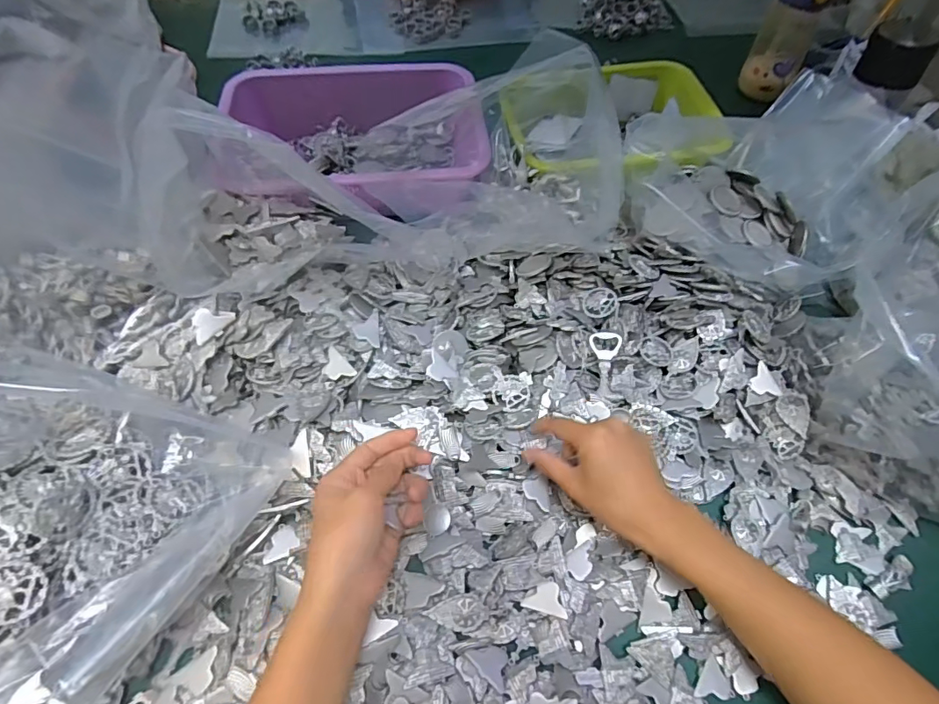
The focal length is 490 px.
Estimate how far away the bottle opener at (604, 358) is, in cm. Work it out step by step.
Opposite edges: (614, 332), (600, 399)
Physical span ~ 6.3 cm
Span in the image = sqrt((614 - 600)**2 + (399 - 332)**2) = 68 px
Distance = focal length * physical span / span in the image = 490 * 6.3 / 68 = 45.4 cm
